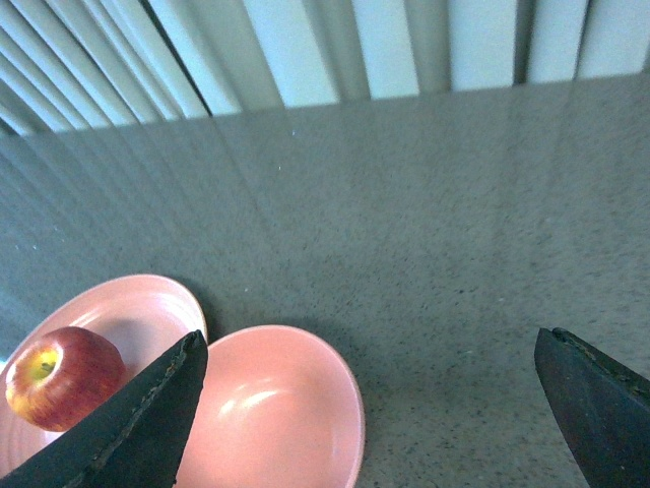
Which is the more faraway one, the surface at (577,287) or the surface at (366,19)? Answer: The surface at (366,19) sits farther back.
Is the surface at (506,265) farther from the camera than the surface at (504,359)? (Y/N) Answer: Y.
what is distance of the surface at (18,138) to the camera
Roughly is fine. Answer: About 75 centimeters from the camera.
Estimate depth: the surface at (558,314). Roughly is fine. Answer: That's 29 centimeters.
